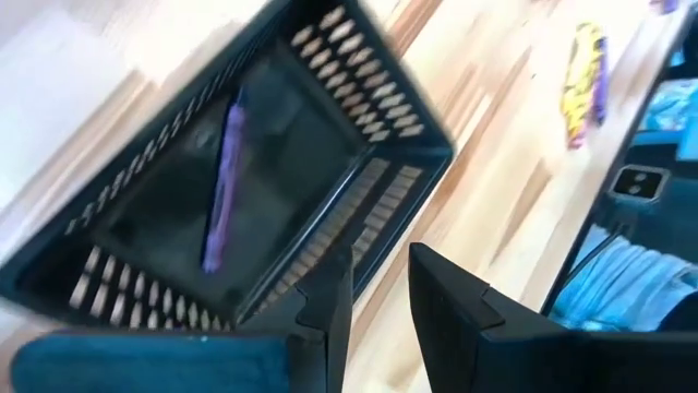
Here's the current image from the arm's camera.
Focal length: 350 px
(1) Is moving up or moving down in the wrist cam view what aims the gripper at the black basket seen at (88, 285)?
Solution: down
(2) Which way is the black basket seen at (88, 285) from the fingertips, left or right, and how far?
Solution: 0.102 m left
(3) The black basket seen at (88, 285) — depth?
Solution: 0.122 m
